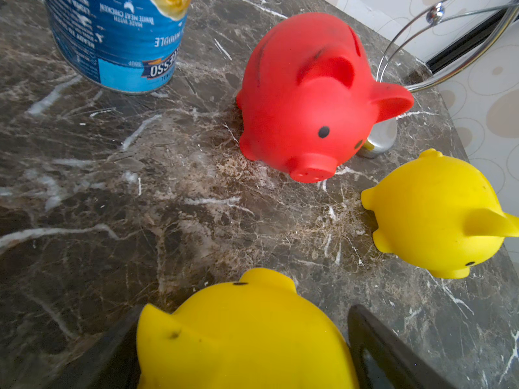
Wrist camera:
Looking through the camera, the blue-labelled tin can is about 128 mm away.
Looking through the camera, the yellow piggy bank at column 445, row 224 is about 196 mm away.
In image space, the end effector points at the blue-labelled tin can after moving up.
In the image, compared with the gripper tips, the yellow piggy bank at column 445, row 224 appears higher.
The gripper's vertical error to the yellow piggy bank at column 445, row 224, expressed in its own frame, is 24 mm down.
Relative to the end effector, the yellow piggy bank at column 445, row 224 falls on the right.
